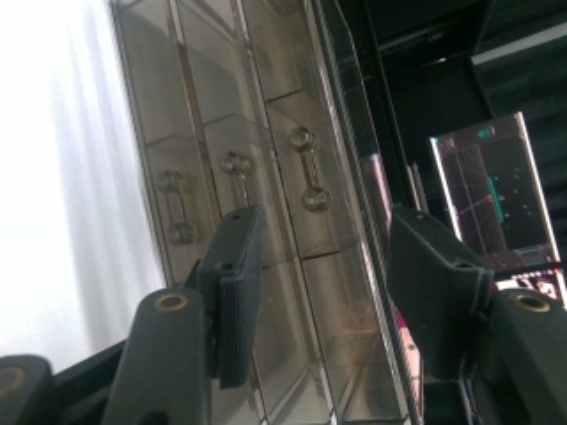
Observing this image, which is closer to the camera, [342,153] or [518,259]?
[342,153]

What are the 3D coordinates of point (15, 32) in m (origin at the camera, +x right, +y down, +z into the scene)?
(-0.105, -0.070, 0.149)

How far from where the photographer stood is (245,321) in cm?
7.1

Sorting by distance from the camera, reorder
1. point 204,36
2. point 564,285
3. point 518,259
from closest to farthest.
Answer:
point 204,36
point 564,285
point 518,259

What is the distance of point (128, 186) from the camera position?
18.8 centimetres

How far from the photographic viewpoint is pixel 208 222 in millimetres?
184

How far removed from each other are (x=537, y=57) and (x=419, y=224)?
5.482 feet

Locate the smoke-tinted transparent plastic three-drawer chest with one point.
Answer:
(263, 177)

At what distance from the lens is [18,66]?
0.15 meters

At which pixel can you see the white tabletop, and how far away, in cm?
(6, 160), 13.4 cm

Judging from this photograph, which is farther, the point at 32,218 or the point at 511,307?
the point at 32,218

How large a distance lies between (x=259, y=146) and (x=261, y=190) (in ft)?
0.07

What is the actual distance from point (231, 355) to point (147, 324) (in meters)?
0.02

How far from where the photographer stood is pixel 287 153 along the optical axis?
17.0cm

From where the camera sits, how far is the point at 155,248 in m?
0.19

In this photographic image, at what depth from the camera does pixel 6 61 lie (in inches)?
5.60

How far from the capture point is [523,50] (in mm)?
1430

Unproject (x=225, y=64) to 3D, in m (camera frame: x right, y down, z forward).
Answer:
(-0.027, -0.070, 0.182)

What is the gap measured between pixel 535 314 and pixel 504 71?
67.99 inches
